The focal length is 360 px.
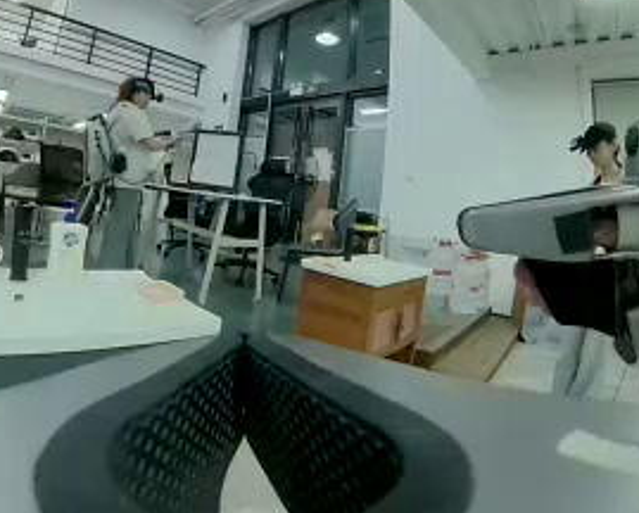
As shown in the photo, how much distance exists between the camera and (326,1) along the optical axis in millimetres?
5185

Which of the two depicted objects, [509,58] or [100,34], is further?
[100,34]

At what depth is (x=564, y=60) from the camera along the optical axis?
3.195 m

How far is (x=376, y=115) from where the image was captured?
4.976 metres

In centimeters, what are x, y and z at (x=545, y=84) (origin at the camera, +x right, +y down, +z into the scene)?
(248.3, -166.3, 335.6)

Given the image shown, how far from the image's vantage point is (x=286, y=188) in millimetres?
3161

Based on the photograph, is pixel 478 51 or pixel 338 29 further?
pixel 338 29

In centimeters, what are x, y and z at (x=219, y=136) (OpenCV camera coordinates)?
(-69.4, -84.2, 236.2)

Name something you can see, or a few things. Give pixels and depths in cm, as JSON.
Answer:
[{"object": "table", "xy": [10, 305], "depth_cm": 54.2}]

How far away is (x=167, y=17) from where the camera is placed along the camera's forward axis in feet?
18.391

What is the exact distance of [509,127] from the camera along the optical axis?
3637mm

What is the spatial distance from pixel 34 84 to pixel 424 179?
604.6 centimetres

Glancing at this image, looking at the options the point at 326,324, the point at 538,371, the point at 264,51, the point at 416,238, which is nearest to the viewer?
the point at 326,324

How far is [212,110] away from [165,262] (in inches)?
172.58

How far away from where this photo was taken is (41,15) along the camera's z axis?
152.73 inches

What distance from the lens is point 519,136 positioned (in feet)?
11.782

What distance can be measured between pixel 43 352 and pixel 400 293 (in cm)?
144.5

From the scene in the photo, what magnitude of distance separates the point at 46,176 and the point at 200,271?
5.420 feet
